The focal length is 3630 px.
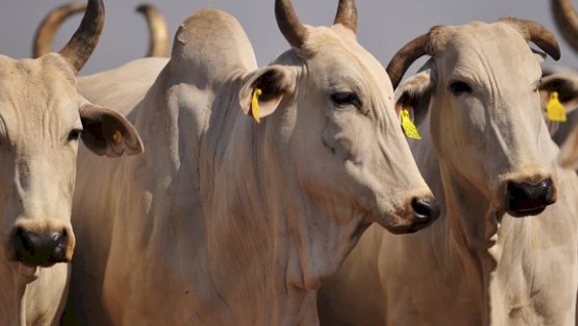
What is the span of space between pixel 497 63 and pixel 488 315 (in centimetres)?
139

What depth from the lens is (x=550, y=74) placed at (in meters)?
20.1

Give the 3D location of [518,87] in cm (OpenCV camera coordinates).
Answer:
(120, -39, 1893)

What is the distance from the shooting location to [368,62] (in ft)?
60.4

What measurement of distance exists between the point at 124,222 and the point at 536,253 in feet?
7.74

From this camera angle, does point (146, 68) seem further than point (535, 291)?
Yes

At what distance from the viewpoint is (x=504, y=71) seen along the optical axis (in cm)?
1906

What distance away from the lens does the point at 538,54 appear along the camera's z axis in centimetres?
2000

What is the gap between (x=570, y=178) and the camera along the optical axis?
21134 mm

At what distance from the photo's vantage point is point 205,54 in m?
19.7

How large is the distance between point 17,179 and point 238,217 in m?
1.84

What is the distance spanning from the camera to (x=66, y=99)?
59.3 feet

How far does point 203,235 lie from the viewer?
1903 cm

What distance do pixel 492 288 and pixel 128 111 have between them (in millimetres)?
2837

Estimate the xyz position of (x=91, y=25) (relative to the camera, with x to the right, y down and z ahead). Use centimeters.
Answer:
(-103, -72, 1901)

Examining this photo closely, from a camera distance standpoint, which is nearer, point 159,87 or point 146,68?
point 159,87

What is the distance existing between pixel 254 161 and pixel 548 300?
2191 mm

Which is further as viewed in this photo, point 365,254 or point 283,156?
point 365,254

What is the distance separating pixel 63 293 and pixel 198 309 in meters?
1.09

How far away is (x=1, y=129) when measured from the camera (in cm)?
1763

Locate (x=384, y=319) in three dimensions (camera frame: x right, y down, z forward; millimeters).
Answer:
(577, 941, 21824)
